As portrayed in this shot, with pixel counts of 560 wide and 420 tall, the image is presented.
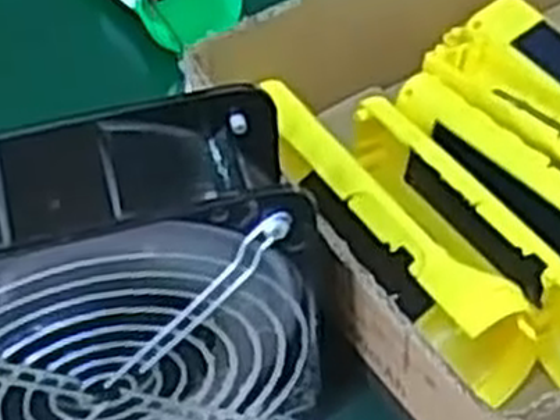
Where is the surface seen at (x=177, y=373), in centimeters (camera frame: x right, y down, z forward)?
(-3.4, 5.5, 39.0)

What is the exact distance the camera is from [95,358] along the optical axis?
1.230 ft

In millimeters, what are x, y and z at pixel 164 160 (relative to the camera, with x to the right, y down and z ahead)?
(-37, -16, 376)

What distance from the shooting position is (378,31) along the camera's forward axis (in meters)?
0.534

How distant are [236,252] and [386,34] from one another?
0.217 metres

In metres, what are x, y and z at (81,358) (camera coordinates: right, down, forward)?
(-0.063, 0.047, 0.373)

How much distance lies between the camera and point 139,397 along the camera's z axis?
394mm

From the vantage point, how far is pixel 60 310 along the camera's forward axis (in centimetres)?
35.9

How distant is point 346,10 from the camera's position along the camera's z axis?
0.517 m

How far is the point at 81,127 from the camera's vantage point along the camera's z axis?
0.364 meters

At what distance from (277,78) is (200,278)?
0.174 metres

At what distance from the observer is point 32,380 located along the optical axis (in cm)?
37.0

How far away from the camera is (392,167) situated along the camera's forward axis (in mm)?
525

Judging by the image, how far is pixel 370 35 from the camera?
0.532 metres
